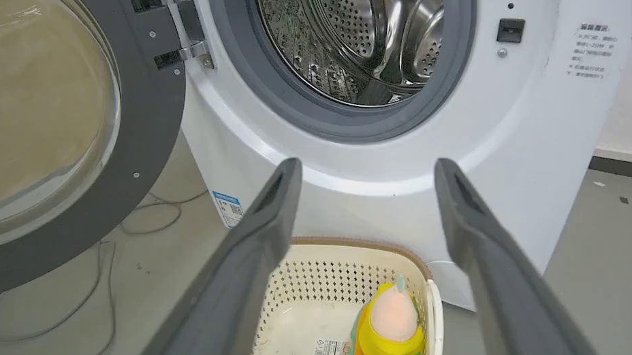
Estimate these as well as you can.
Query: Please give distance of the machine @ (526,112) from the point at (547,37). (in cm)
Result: About 7.3 cm, straight-line.
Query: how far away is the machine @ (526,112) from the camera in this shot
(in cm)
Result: Somewhere near 30.5 cm.
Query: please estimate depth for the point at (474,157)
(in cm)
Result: The depth is 37.2 cm.
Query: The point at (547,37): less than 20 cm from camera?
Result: no
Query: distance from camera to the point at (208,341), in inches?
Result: Somewhere near 2.5 in.
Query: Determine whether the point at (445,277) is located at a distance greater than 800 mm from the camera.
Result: no
